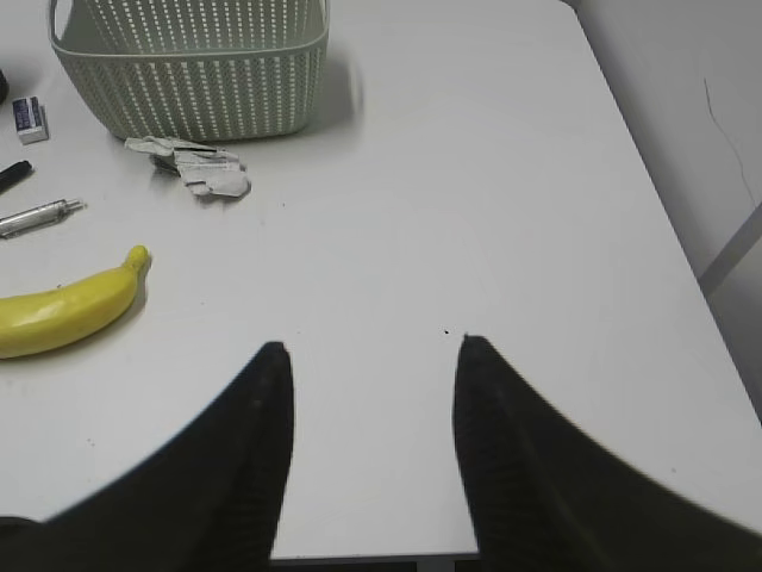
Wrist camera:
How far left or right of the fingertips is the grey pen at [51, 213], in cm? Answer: Left by 23.0 cm
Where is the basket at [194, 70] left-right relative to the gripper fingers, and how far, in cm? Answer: Left by 12.5 cm
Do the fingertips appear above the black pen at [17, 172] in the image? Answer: No
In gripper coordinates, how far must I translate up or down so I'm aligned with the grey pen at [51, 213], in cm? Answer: Down by 6.9 cm
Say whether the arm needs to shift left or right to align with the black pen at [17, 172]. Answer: Left
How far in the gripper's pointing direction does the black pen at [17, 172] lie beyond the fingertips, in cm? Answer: Approximately 34.6 cm
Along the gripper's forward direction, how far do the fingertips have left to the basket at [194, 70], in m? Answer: Approximately 0.348 m
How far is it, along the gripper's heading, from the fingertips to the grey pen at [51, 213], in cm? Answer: Approximately 31.0 cm
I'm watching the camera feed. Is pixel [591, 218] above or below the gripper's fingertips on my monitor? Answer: Above
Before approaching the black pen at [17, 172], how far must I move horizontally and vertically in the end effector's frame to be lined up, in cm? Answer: Left by 26.8 cm, down by 4.8 cm
